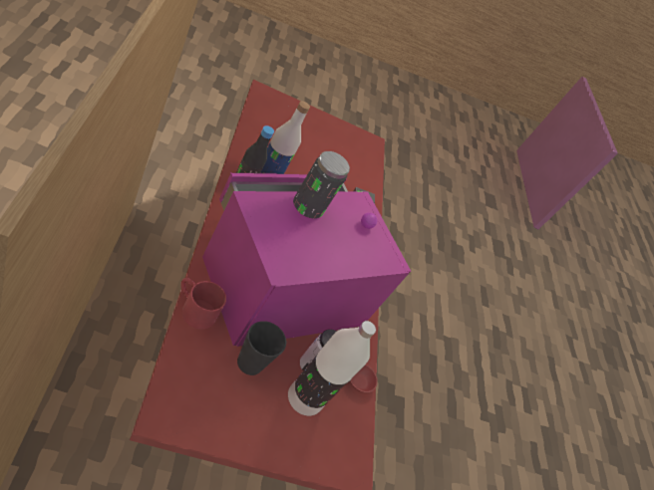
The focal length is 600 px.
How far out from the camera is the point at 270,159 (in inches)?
65.76

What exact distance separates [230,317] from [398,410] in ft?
4.551

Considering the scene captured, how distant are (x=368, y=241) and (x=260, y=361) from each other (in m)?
0.381

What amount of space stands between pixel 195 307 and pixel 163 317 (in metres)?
1.096

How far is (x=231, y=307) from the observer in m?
1.373

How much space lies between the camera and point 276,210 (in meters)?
1.356

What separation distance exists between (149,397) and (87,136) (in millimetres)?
533

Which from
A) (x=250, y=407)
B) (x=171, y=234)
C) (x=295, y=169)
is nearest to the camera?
(x=250, y=407)

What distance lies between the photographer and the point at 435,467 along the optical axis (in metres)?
2.442

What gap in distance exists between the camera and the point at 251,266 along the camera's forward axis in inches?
50.39

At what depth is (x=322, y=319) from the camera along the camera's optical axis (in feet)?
4.734

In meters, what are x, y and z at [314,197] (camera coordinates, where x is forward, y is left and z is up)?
(1.334, 0.028, 0.106)

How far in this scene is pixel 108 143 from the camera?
1261 millimetres

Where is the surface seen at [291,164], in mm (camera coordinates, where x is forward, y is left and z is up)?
(1882, 111, 253)

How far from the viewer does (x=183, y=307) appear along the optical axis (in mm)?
1365

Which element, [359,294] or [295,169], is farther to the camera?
[295,169]

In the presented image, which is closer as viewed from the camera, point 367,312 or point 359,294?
point 359,294
